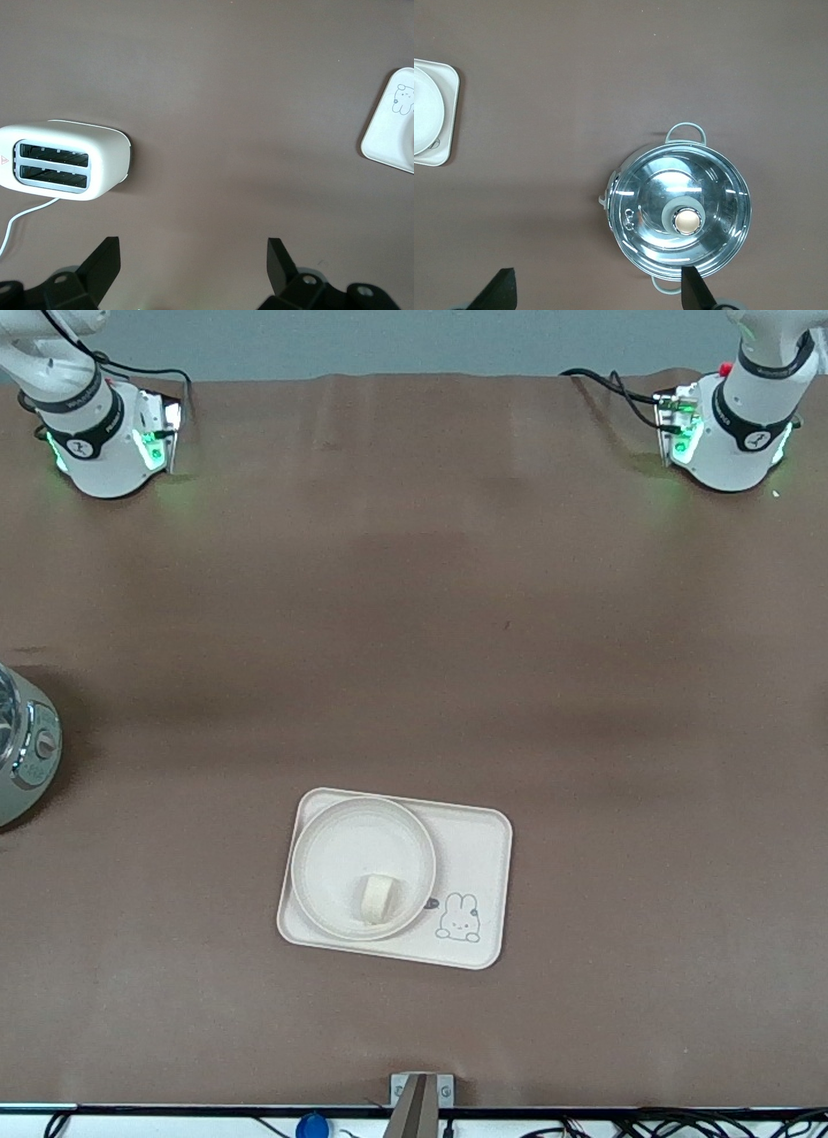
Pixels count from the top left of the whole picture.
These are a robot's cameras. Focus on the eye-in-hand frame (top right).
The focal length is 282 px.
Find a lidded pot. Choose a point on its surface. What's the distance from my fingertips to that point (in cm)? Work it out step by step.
Where the fingertips would meet: pixel (598, 271), depth ≈ 16.4 cm
Lidded pot: pixel (681, 212), depth ≈ 42.9 cm
Ahead = object depth − fingertip depth = 42.9 − 16.4 = 26.5 cm
Right of the fingertips ≈ 10.9 cm
Down from the fingertips ≈ 0.6 cm
Total distance = √(ahead² + right² + down²) = √(26.5² + 10.9² + 0.6²) = 28.7 cm
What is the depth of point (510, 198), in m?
0.61
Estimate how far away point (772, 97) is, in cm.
58.9
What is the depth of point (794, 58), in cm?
58.2
